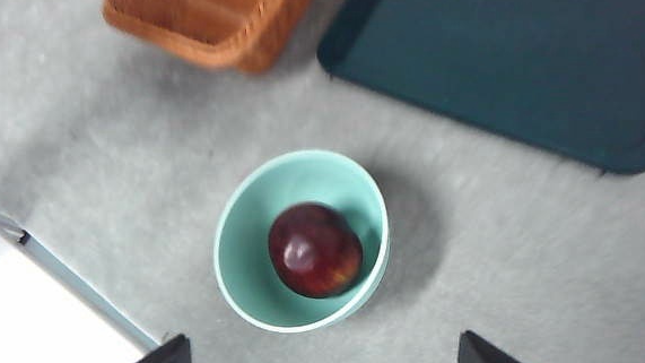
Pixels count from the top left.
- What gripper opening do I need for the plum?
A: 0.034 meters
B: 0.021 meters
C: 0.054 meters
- C
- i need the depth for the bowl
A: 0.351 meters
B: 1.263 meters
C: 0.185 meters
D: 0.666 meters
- A
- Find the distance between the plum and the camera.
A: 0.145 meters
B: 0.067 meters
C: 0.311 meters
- C
